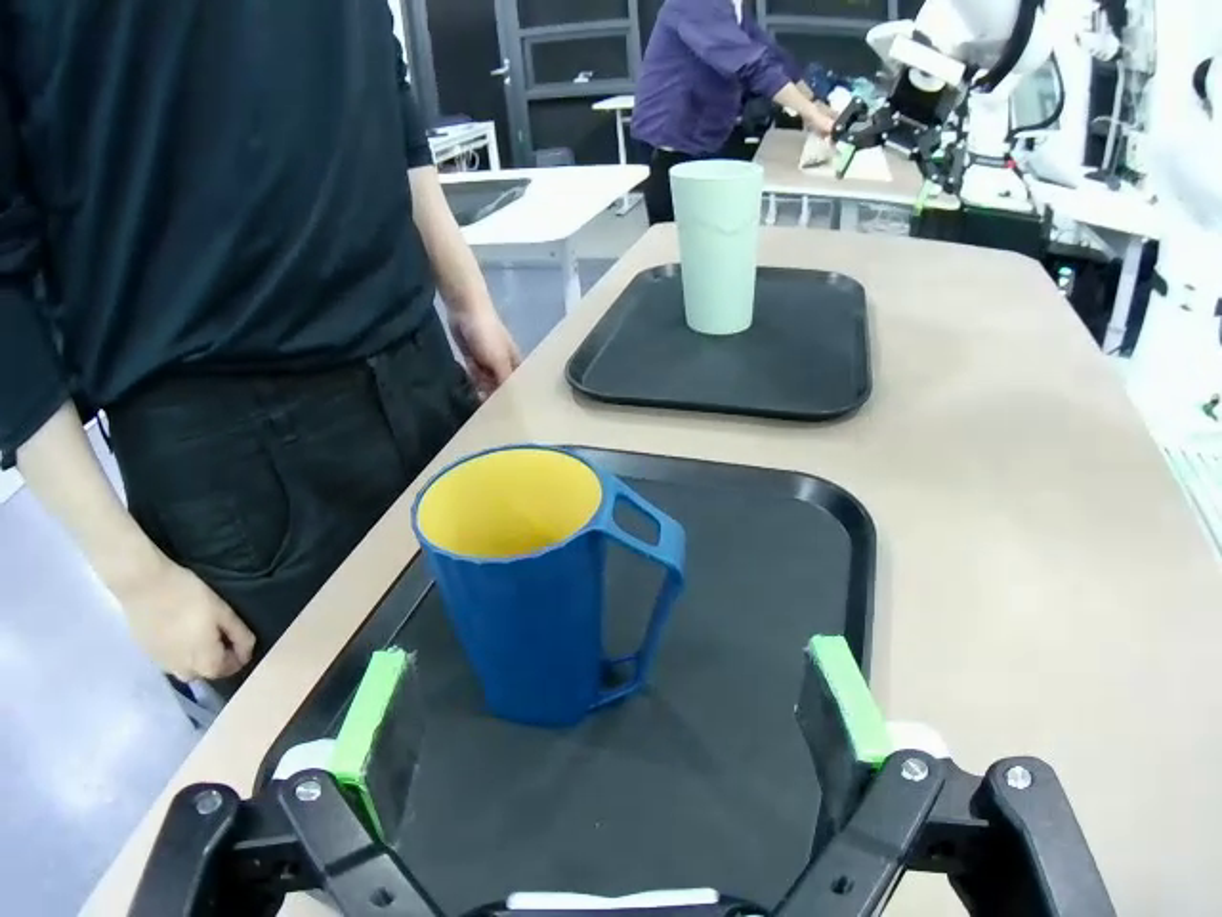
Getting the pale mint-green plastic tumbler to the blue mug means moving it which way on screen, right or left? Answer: left
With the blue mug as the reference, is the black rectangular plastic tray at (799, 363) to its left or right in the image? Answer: right
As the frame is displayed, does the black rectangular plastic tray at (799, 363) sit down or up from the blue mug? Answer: up
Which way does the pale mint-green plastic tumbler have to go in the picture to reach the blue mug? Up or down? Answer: down
